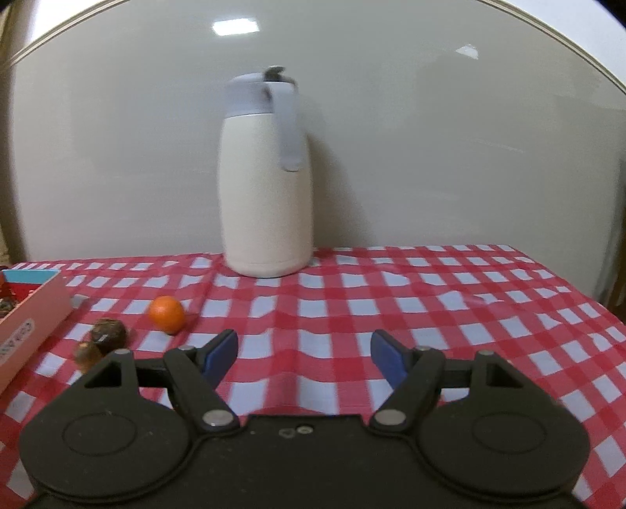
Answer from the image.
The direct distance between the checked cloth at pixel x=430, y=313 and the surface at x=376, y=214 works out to 24.1 centimetres.
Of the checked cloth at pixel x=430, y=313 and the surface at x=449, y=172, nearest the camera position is the checked cloth at pixel x=430, y=313.
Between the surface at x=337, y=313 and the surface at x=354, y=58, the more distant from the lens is the surface at x=354, y=58.
